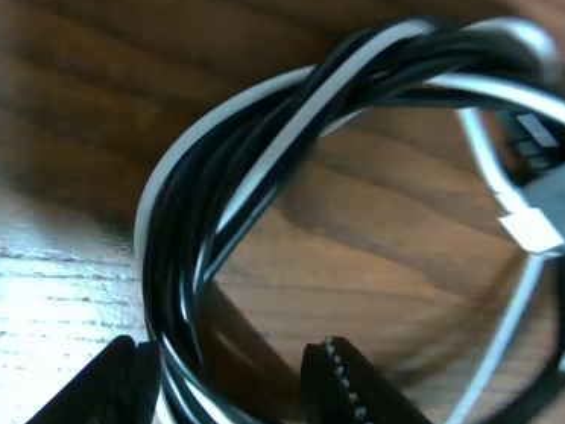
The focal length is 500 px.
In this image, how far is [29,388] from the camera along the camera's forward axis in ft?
0.385

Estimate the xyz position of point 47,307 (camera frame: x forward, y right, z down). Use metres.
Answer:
(0.112, -0.055, 0.023)

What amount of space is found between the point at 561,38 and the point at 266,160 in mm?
90

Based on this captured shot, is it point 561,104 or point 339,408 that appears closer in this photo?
point 339,408

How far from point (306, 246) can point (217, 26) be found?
59 millimetres

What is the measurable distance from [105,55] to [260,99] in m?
0.033

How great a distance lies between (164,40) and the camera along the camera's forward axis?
3.92 inches

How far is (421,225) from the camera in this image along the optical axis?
14.0cm

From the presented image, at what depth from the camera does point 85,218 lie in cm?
10.7

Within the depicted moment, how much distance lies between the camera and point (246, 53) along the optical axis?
0.350ft

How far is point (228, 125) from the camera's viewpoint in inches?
4.05

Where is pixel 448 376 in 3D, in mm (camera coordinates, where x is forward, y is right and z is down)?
(167, 53, 53)

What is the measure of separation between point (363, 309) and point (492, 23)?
8.1 centimetres

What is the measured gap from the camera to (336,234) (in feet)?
0.433

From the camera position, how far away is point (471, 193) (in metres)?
0.142

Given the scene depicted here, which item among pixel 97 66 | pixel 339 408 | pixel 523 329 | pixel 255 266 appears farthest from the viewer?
pixel 523 329

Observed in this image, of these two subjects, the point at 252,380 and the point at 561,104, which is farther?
the point at 252,380

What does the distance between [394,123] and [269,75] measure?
1.40 inches

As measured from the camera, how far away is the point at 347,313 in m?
0.143

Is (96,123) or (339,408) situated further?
(96,123)

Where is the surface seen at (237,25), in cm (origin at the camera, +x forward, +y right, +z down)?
(10.4, -1.0, -4.0)

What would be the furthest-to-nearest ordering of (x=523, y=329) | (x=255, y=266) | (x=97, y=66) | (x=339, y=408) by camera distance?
(x=523, y=329) → (x=255, y=266) → (x=97, y=66) → (x=339, y=408)

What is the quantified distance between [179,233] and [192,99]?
2.9 cm
